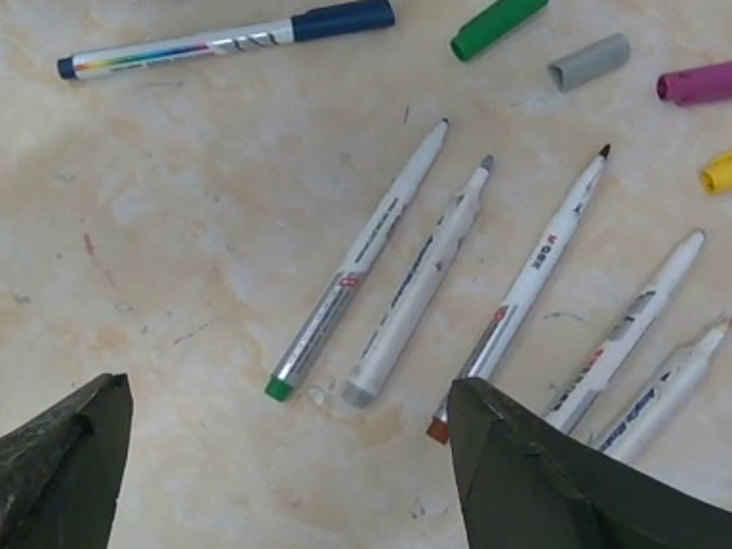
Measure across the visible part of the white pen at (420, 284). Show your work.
Actual span ≈ 11.2 cm
Edges: (353, 405), (491, 157)
Apparent span = √((491 − 353)² + (405 − 157)²) = 284 px
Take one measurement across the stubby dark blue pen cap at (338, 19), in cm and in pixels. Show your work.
Actual span ≈ 4.2 cm
Edges: (291, 27), (393, 10)
Apparent span = √((393 − 291)² + (27 − 10)²) = 103 px
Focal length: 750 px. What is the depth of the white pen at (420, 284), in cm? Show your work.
Depth = focal length × actual span ÷ apparent span = 750 × 11.2 ÷ 284 = 29.6 cm
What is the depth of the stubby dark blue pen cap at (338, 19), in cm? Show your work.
Depth = focal length × actual span ÷ apparent span = 750 × 4.2 ÷ 103 = 30.6 cm
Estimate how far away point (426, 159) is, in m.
0.30
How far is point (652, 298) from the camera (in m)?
0.28
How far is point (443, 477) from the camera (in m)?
0.28
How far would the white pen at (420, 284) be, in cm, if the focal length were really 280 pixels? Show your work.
Depth = focal length × actual span ÷ apparent span = 280 × 11.2 ÷ 284 = 11.0 cm
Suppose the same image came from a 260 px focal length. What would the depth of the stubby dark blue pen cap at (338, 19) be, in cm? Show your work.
Depth = focal length × actual span ÷ apparent span = 260 × 4.2 ÷ 103 = 10.6 cm
